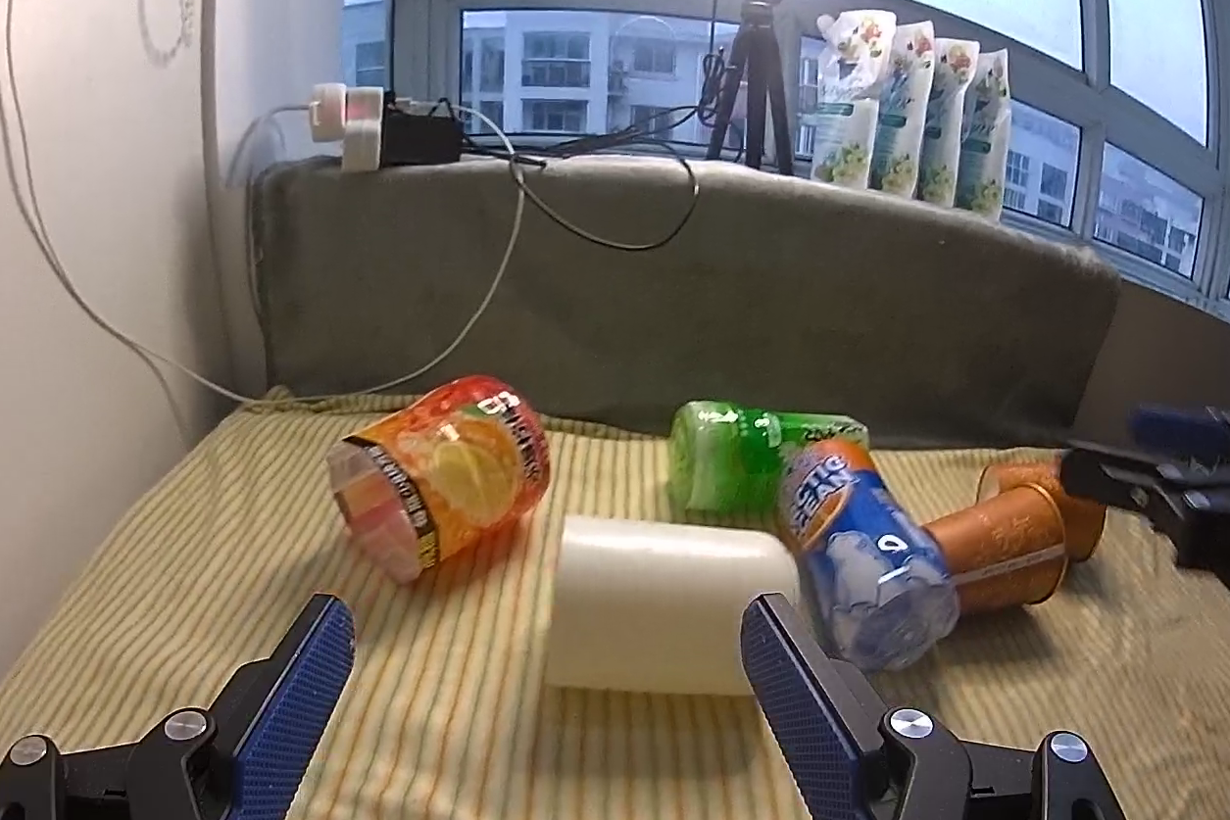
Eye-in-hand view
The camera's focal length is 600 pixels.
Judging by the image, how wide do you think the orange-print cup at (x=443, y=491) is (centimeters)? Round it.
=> About 8 cm.
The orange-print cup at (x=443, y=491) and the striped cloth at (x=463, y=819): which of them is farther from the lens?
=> I'd go with the orange-print cup.
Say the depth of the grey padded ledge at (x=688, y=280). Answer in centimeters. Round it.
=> It's roughly 45 cm from the lens.
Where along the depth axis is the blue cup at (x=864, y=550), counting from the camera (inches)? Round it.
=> Around 10 in.
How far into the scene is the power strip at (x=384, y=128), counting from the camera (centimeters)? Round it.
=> That's 42 cm.
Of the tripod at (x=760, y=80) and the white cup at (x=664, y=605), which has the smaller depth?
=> The white cup.
